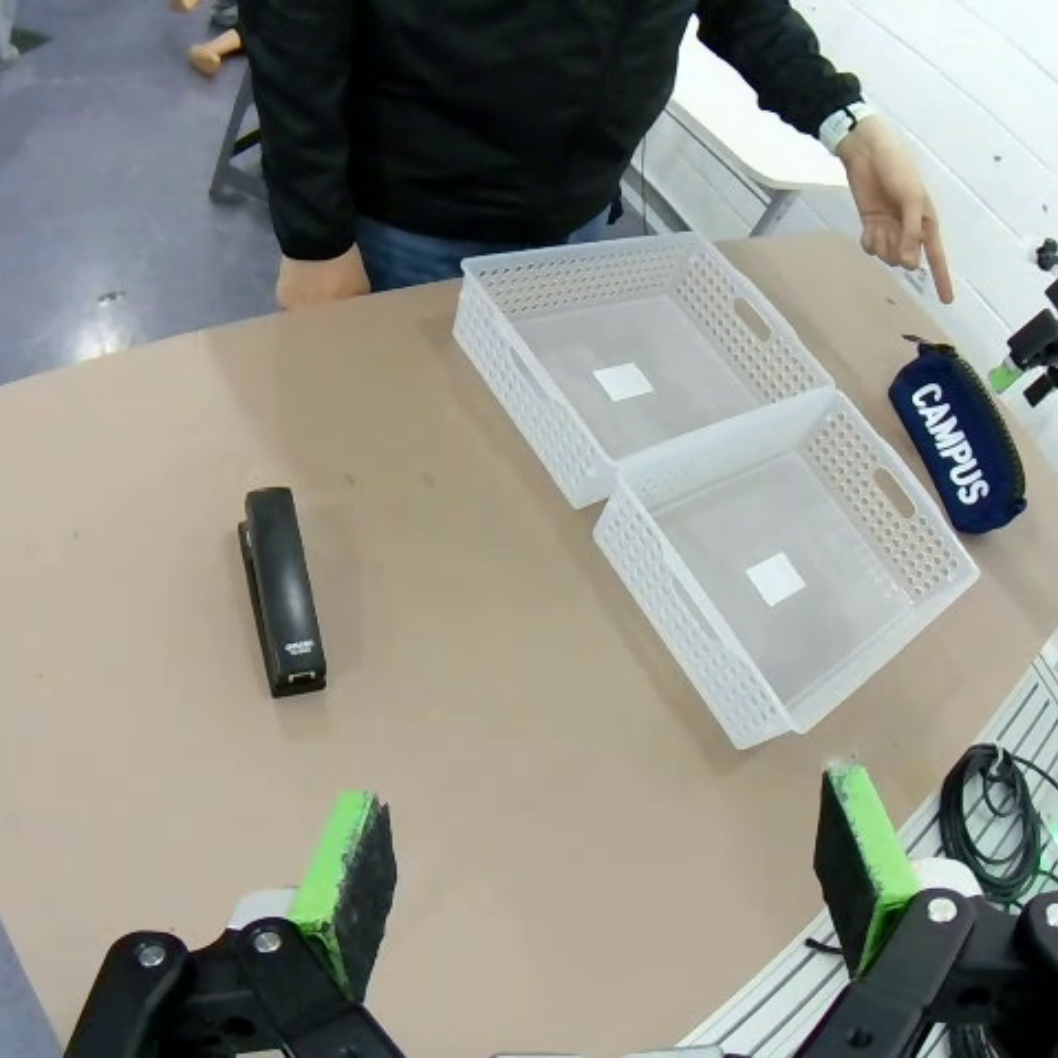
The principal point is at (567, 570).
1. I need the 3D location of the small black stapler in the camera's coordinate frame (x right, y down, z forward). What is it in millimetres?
-167, -18, 428
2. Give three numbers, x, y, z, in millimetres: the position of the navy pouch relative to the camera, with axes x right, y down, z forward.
395, -182, 762
